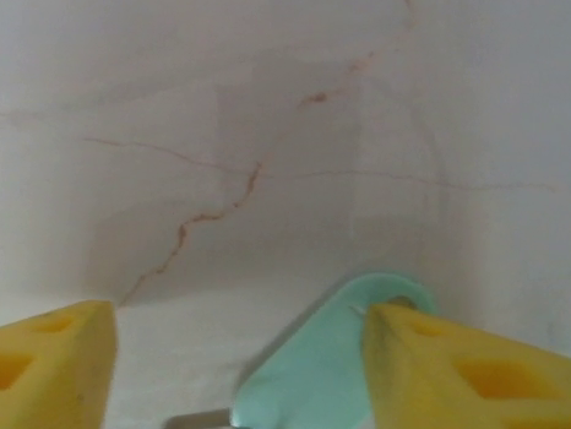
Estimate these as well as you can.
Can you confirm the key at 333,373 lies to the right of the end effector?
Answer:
yes
